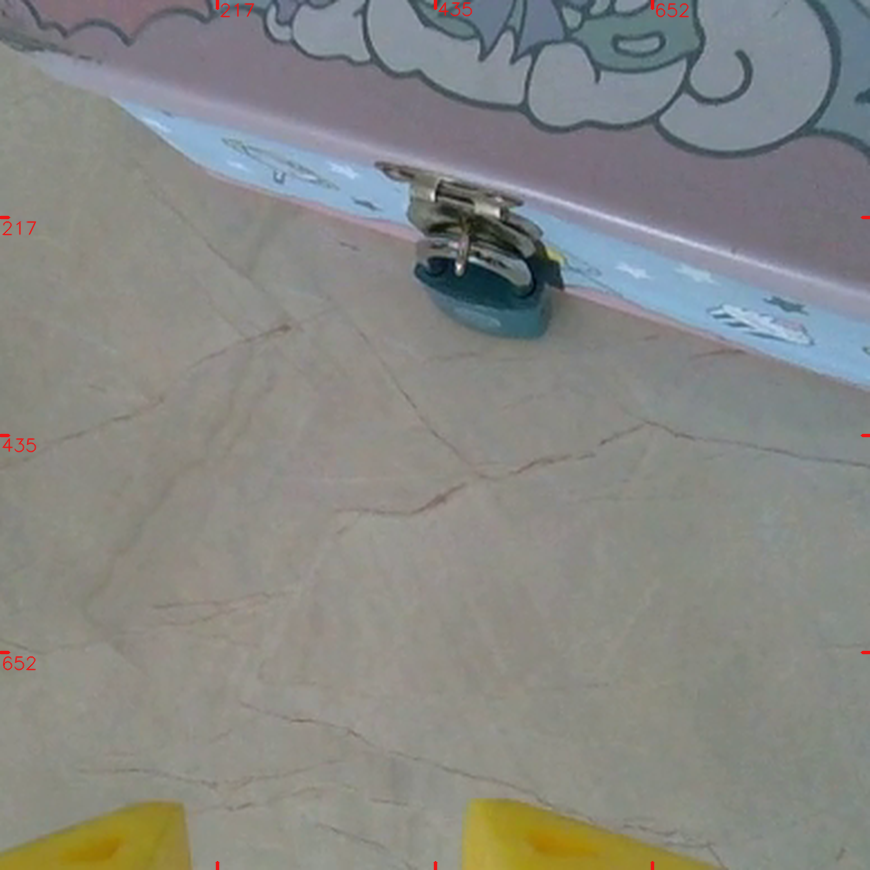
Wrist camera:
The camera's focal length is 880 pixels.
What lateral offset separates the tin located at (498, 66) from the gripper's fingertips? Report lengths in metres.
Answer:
Right 0.023 meters
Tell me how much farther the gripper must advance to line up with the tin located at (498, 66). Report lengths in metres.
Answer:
About 0.062 meters
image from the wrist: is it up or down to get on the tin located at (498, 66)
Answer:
Up
